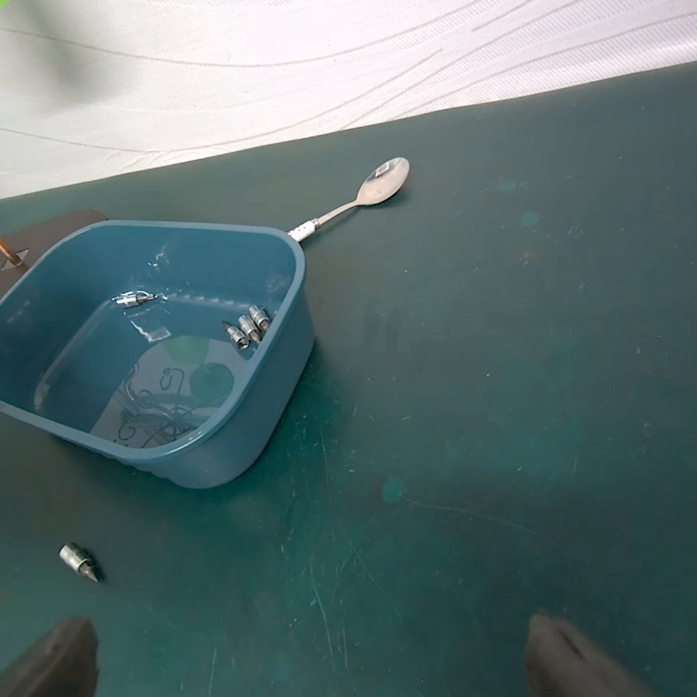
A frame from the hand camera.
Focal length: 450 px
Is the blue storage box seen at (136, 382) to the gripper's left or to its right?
left
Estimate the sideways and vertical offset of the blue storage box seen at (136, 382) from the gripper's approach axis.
12.7 cm to the left / 6.1 cm down
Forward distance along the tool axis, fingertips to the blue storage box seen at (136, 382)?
25.3 cm
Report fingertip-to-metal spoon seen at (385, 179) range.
38.5 cm
